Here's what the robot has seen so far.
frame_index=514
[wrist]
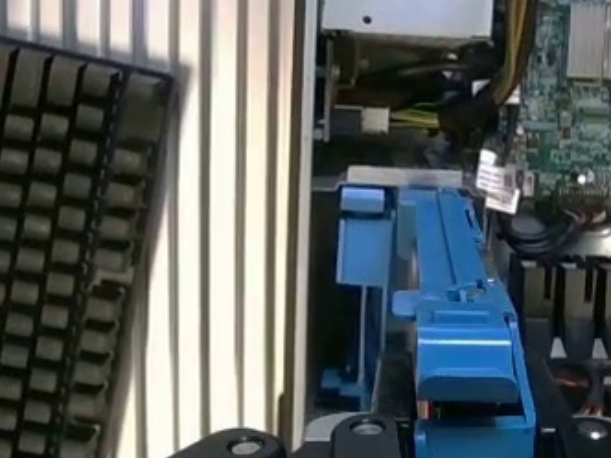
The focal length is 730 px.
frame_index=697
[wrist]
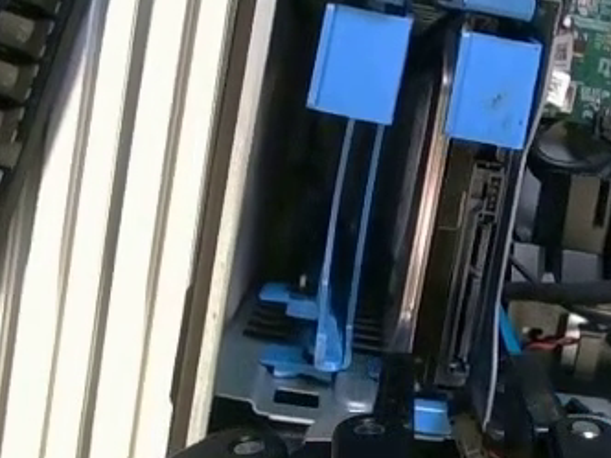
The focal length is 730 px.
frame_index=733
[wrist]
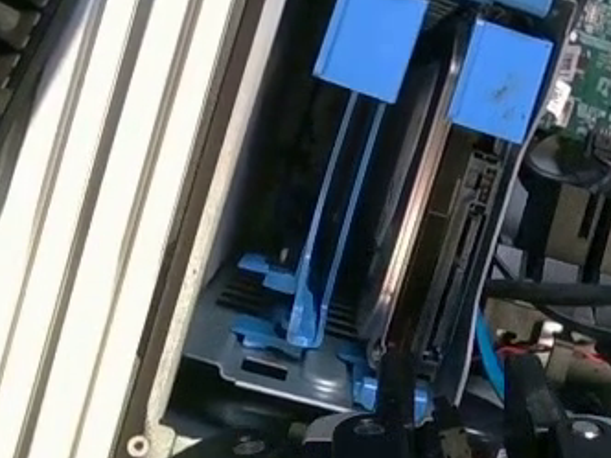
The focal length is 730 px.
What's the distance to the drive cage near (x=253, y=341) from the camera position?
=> 210 millimeters
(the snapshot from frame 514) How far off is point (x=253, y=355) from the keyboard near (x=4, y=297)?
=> 147 millimeters
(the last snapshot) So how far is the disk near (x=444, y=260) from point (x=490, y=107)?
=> 41 millimeters
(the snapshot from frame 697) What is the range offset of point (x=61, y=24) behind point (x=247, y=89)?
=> 154 millimeters
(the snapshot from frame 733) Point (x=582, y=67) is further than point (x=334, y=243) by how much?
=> 82 millimeters
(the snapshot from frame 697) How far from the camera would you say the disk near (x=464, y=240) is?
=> 186 millimeters
